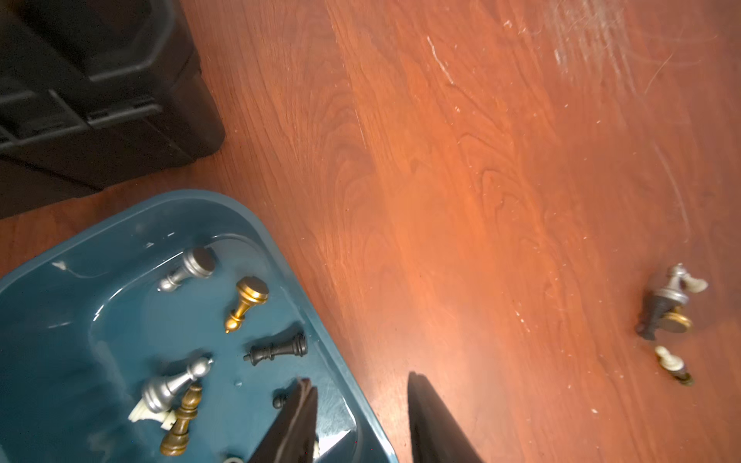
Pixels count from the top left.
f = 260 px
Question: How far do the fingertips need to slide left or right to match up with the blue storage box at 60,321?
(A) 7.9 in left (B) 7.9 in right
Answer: A

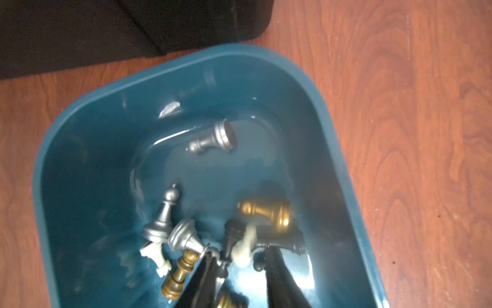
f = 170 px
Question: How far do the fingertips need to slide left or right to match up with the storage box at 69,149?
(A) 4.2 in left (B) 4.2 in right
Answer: A

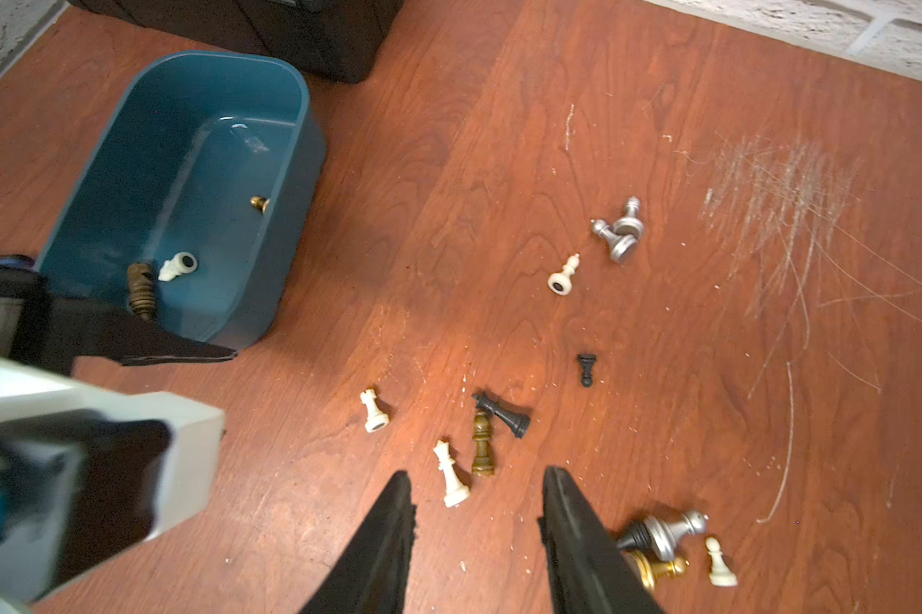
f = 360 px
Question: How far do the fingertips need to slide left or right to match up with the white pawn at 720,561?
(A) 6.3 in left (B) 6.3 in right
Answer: B

